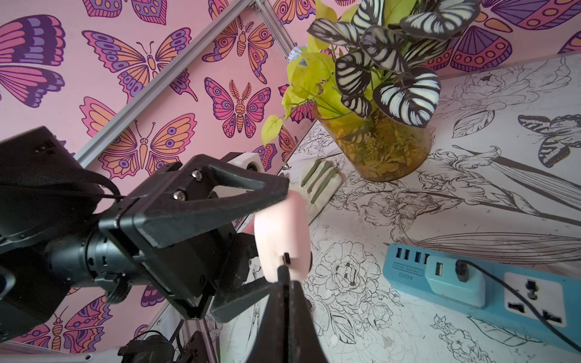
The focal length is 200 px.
Measure the small dark port located at (286, 257) to the case located at (280, 232), straight line. Answer in mm.
about 14mm
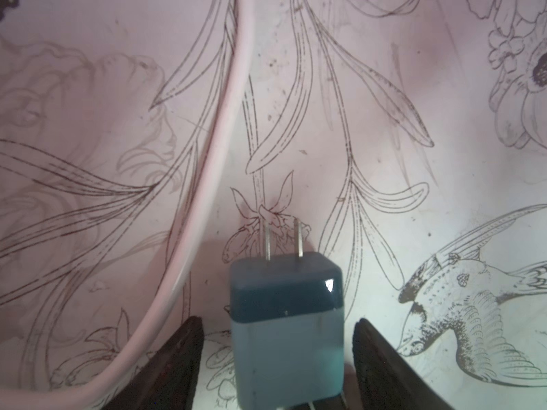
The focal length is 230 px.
Measure the surface at (474, 176) to the surface at (354, 309), straight line. Answer in mm.
about 94mm
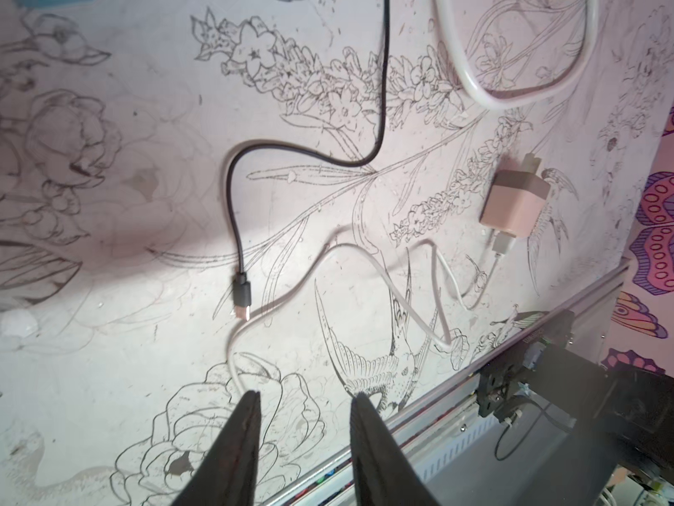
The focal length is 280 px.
Measure the surface at (88, 66) to the pink charger located at (514, 203), straight line. Answer in mm.
about 272mm
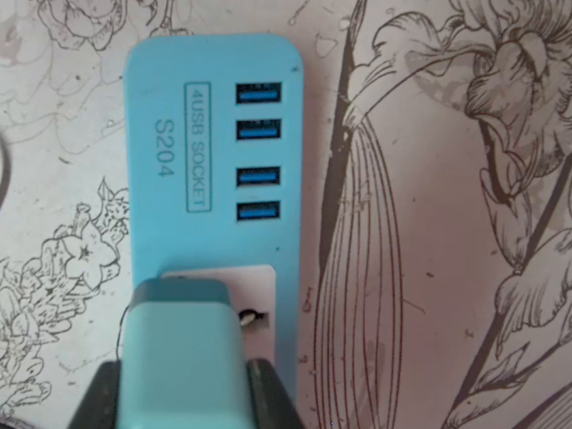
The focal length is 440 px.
Measure the blue power strip located at (211, 160) to the teal charger adapter located at (179, 350), straight line. Answer in mm.
about 47mm
